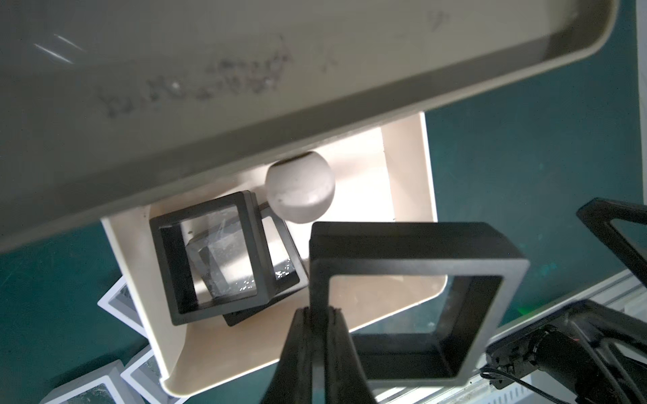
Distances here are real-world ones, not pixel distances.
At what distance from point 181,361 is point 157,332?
6.0 centimetres

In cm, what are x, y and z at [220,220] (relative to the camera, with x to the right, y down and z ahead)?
(-7.6, 1.7, 17.0)

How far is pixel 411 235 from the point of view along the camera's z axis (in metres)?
0.082

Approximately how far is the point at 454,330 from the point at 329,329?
0.193 feet

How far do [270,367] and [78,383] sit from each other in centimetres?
19.5

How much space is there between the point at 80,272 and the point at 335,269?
11.88 inches

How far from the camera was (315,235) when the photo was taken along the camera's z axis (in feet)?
0.262

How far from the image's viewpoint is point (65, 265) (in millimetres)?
228

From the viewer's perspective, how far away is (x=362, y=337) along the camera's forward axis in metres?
0.100

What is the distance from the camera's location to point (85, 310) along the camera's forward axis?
23.6 cm

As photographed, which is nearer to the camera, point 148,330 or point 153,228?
point 148,330

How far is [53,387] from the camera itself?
9.40 inches

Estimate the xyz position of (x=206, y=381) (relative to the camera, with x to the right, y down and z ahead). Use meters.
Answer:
(-0.082, 0.125, 0.162)

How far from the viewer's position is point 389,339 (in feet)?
0.333

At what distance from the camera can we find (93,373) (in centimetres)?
23.8

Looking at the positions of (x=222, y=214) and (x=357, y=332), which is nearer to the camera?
(x=357, y=332)

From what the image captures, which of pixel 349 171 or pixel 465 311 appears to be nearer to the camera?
pixel 465 311
